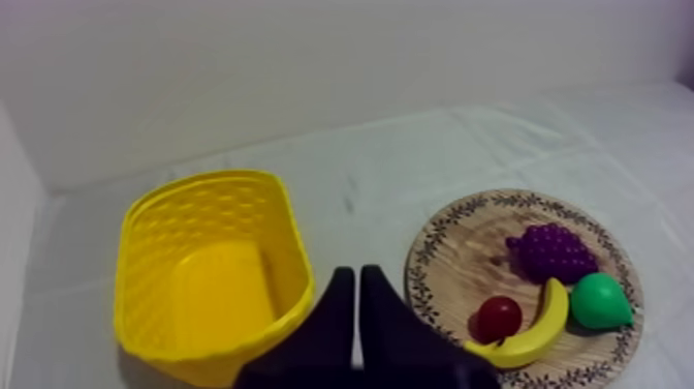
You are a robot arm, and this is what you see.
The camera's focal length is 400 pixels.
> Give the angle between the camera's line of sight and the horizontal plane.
roughly 43°
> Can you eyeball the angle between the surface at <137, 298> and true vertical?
roughly 10°
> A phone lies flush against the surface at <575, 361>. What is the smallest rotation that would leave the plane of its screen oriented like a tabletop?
roughly 10°
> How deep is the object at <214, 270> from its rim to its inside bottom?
roughly 11.1 cm
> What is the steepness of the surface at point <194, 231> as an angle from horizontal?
roughly 82°
